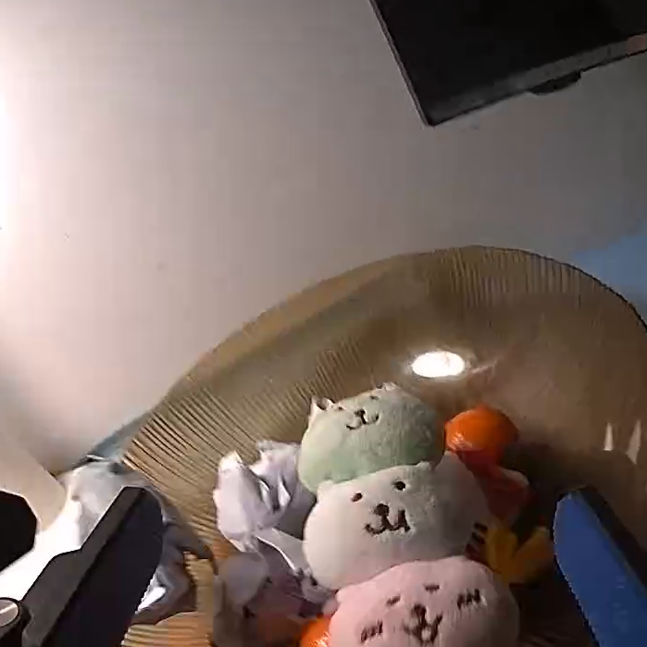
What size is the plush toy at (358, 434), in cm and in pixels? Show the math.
Physical size ≈ 5.7 cm
Edges: (299, 451), (436, 414)
Size in pixels = √((436 - 299)² + (451 - 414)²) = 142 px
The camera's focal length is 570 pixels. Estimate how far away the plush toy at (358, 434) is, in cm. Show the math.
Distance from the camera = focal length · physical size / size in pixels = 570 · 5.7 / 142 = 22.9 cm
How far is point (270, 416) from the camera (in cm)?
33.7
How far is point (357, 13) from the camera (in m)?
0.290
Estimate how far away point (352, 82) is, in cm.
31.3
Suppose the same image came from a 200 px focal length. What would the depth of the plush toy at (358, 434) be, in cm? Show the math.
Distance from the camera = focal length · physical size / size in pixels = 200 · 5.7 / 142 = 8.0 cm
